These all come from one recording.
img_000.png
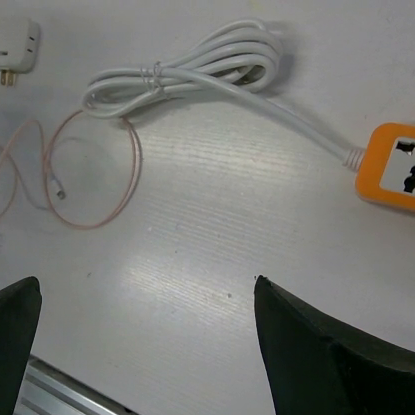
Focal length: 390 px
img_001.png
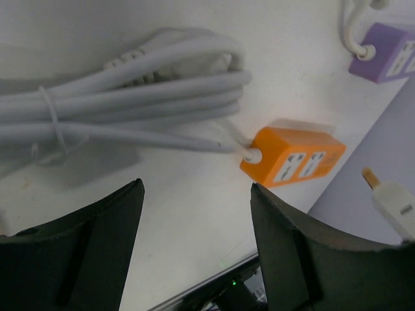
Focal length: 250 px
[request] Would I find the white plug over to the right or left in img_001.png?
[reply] Right.
